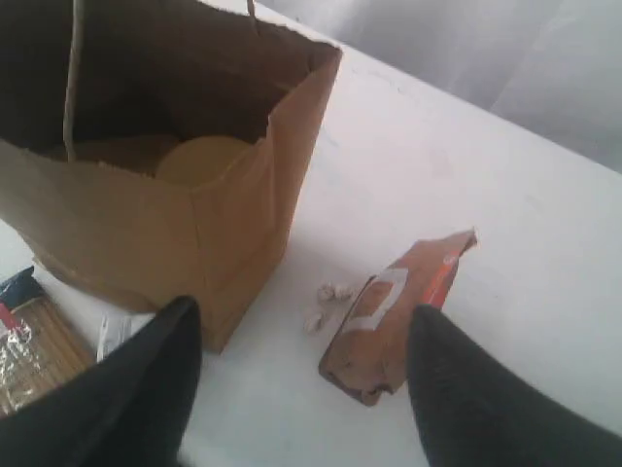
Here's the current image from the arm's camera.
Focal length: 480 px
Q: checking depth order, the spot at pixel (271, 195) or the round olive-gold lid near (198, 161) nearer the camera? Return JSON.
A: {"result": "spot at pixel (271, 195)"}
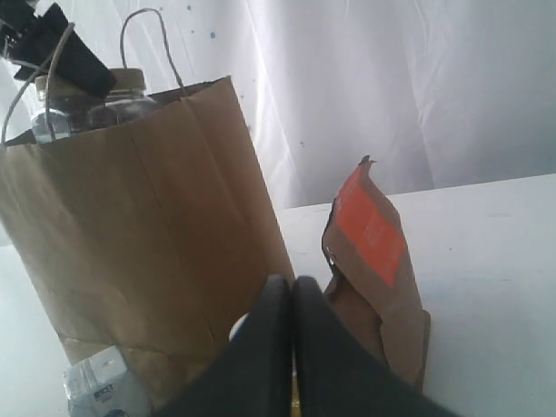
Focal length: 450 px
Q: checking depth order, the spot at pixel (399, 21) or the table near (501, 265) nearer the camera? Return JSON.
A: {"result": "table near (501, 265)"}
